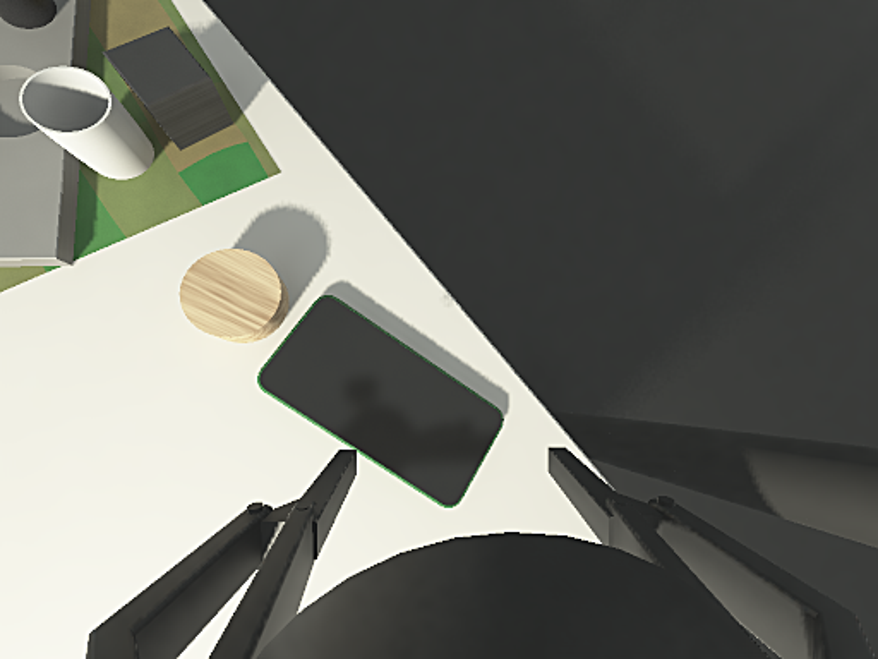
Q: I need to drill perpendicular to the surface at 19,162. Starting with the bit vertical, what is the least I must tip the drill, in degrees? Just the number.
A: 0
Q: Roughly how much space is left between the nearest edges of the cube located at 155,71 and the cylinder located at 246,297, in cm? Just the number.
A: 8.4
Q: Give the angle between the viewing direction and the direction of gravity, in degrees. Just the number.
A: 15
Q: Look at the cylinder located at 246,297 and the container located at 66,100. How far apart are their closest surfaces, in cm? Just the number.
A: 7.8
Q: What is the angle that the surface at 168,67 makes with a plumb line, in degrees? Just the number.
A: 90
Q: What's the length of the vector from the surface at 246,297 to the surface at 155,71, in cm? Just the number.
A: 13.7
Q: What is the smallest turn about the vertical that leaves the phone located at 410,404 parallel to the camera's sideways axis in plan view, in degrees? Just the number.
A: 33
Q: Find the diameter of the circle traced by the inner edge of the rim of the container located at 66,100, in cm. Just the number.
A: 3.7
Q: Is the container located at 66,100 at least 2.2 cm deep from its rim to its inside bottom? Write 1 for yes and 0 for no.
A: 1
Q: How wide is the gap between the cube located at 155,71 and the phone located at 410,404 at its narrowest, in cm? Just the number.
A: 13.3
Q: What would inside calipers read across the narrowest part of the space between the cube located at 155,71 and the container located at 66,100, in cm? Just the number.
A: 1.0
